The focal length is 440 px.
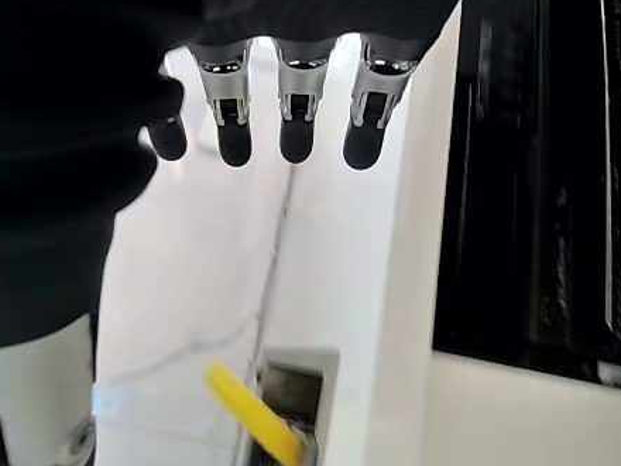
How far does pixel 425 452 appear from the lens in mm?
343

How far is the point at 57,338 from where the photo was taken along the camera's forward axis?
0.200 feet

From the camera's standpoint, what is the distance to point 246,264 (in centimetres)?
83.1

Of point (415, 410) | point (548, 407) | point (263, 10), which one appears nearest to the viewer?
point (263, 10)

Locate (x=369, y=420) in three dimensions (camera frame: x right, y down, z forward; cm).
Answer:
(3.7, 12.1, 30.0)

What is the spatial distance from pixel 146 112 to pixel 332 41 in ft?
0.270

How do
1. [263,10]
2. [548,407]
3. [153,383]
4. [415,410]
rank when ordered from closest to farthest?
[263,10] < [415,410] < [548,407] < [153,383]

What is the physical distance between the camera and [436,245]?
335mm

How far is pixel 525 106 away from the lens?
0.432 meters

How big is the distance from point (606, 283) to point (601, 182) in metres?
0.093

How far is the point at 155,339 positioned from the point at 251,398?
0.385 metres

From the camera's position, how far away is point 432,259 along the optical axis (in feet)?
1.090

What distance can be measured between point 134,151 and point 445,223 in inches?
13.61

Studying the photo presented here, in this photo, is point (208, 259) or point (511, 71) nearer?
point (511, 71)

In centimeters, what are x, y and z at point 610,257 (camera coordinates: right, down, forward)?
(26.5, 2.2, 43.3)

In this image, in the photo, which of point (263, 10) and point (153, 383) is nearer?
point (263, 10)

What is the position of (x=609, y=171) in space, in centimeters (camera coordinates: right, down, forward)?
(27.7, -5.8, 45.2)

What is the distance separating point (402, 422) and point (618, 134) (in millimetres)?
358

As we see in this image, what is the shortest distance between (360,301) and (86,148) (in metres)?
0.319

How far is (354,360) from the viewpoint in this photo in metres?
0.341

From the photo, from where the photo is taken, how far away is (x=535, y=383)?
385 mm

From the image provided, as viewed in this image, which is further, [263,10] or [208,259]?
[208,259]

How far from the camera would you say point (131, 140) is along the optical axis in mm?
61
